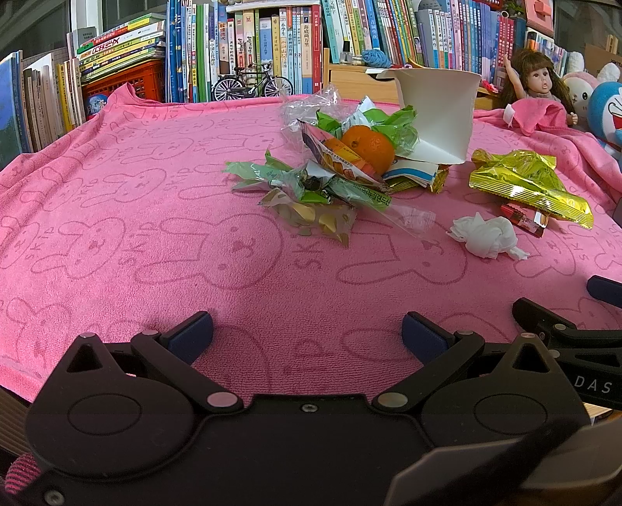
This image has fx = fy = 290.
Question: Range to the yellow-green foil bag @ (529, 187), in centimeters? Digits only.
Answer: 19.2

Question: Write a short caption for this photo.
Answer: A robot gripper faces a pile of wrappers and other litter on a pink cloth, with shelves of books behind.

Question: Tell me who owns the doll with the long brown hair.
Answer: The photo can't show who owns the doll, so I can't tell.

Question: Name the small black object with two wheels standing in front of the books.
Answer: It is a small model bicycle.

